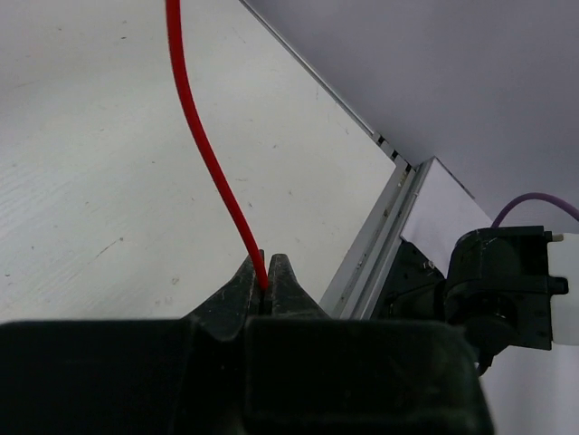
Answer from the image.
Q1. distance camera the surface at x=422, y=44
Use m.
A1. Somewhere near 0.454 metres.

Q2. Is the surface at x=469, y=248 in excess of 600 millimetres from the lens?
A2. Nope.

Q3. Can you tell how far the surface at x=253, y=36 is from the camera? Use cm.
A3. That's 43.7 centimetres.

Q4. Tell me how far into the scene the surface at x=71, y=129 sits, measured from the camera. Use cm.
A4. 26.8 centimetres.

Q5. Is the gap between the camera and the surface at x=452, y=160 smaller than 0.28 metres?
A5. Nope.

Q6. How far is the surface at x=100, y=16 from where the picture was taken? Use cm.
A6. Approximately 32.6 centimetres.

